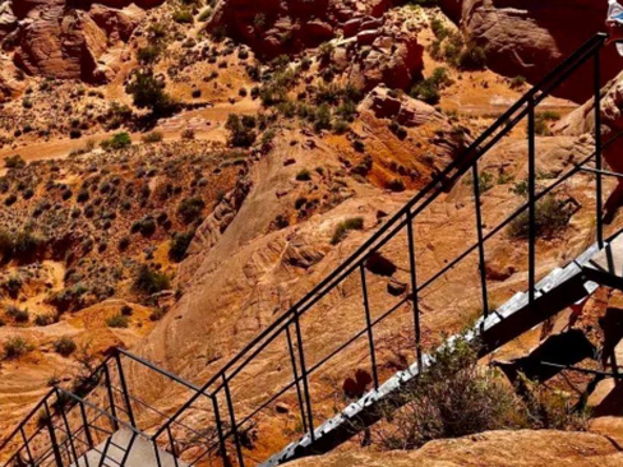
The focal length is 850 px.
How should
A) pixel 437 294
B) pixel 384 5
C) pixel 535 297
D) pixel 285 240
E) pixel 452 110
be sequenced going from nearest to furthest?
pixel 535 297
pixel 437 294
pixel 285 240
pixel 452 110
pixel 384 5

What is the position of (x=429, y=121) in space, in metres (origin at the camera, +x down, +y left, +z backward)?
(-3.20, -3.38, -24.27)

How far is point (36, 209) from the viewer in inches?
1240

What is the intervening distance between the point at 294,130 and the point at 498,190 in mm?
7848

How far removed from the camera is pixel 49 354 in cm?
1976

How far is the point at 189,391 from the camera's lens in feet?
41.6

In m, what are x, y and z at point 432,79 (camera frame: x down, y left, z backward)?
(-6.14, -4.82, -33.86)

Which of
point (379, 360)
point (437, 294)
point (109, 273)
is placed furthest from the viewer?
point (109, 273)

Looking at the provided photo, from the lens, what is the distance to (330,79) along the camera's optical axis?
35.1 meters

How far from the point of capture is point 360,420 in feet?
21.5

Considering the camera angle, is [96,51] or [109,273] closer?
[109,273]

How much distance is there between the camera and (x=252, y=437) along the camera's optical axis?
986cm

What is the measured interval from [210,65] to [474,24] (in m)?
12.4

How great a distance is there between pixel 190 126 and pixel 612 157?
87.2 ft

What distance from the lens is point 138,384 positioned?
48.2 ft

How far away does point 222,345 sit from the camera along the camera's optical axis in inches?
553

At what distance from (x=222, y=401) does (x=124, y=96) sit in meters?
31.7

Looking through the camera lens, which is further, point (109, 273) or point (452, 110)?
point (452, 110)

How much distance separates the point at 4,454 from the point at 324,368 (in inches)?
343

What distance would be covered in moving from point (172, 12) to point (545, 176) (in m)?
32.1

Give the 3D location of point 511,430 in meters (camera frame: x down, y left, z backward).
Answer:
(1.19, -1.20, -5.03)

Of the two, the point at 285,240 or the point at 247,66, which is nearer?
the point at 285,240

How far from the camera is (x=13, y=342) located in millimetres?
19946
